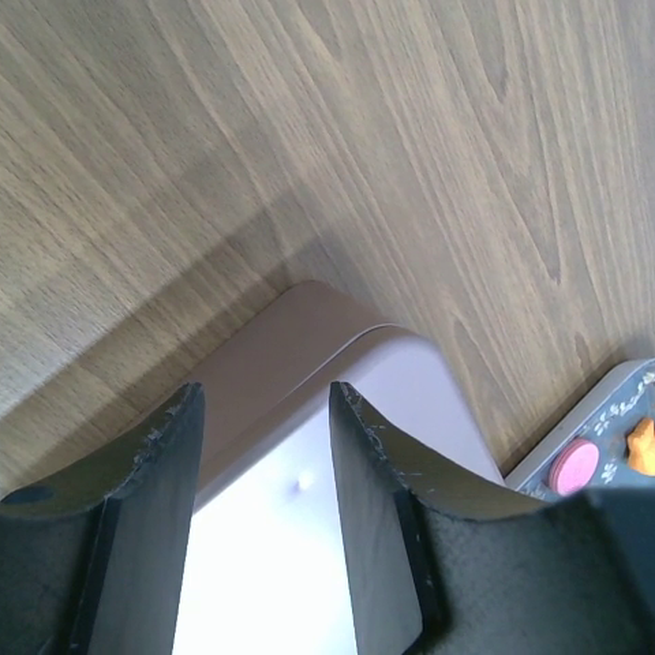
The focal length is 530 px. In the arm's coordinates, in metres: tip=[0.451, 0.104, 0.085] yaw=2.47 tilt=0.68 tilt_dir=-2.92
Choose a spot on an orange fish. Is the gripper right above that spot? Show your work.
Orange fish: at (647, 446)
Spot straight below the gripper: (181, 317)
Error right in the picture ≈ 0.371 m
Error up in the picture ≈ -0.169 m
Picture right, in the arm's axes = (cos(yaw), sin(yaw)) = (cos(2.47), sin(2.47)) = (-0.783, 0.622)
Picture up, in the arm's axes = (-sin(yaw), cos(yaw)) = (-0.622, -0.783)
Move = error right · picture right + error up · picture up = 0.371 · (-0.783, 0.622) + (-0.169) · (-0.622, -0.783) = (-0.185, 0.363) m
New position = tip + move = (0.451, 0.104) + (-0.185, 0.363) = (0.266, 0.467) m
Length of the move = √((-0.185)² + 0.363²) = 0.407 m
Lined up (within 0.02 m)? 0.407 ≥ 0.02, so no
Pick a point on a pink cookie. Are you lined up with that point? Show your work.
Pink cookie: at (575, 466)
Spot straight below the gripper: (181, 317)
Error right in the picture ≈ 0.283 m
Error up in the picture ≈ -0.161 m
Picture right, in the arm's axes = (cos(yaw), sin(yaw)) = (cos(2.47), sin(2.47)) = (-0.783, 0.622)
Picture up, in the arm's axes = (-sin(yaw), cos(yaw)) = (-0.622, -0.783)
Move = error right · picture right + error up · picture up = 0.283 · (-0.783, 0.622) + (-0.161) · (-0.622, -0.783) = (-0.121, 0.302) m
New position = tip + move = (0.451, 0.104) + (-0.121, 0.302) = (0.330, 0.406) m
Length of the move = √((-0.121)² + 0.302²) = 0.325 m
Lined up (within 0.02 m)? 0.325 ≥ 0.02, so no
